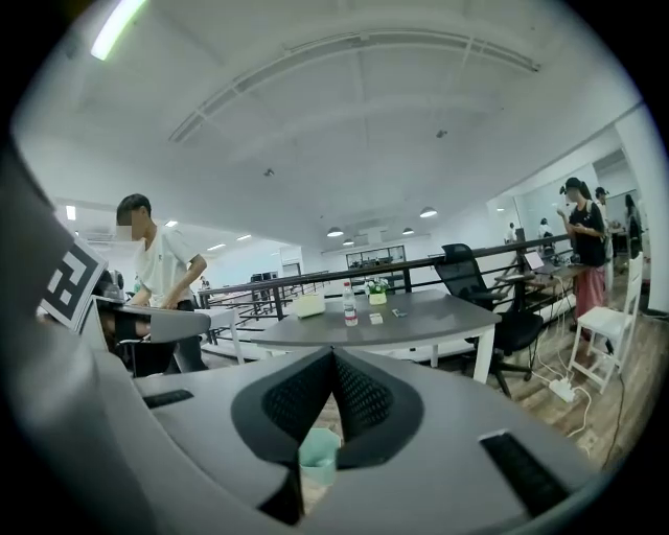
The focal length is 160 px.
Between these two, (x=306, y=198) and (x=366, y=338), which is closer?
(x=366, y=338)

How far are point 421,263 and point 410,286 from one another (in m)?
0.245

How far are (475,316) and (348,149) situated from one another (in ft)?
10.936

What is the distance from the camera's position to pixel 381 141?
2.536 metres

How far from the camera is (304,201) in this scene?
160.45 inches

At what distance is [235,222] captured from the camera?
105.46 inches

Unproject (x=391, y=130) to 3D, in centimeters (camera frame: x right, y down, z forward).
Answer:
(110.4, -256.3, 227.5)

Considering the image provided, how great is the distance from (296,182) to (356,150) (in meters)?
1.489

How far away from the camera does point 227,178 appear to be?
2.320 m

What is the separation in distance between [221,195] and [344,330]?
2.960m

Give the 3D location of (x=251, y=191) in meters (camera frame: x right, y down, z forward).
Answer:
(-1.667, -1.599, 2.903)

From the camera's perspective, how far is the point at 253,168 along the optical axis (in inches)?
103.08

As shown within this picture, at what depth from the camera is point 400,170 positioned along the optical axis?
3387 mm

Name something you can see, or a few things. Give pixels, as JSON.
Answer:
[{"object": "bin", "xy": [319, 457]}]

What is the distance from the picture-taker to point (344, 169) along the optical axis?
10.484ft

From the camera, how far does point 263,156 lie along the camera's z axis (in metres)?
2.410

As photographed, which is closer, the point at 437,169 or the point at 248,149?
the point at 248,149

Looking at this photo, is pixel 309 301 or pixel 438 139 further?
pixel 438 139
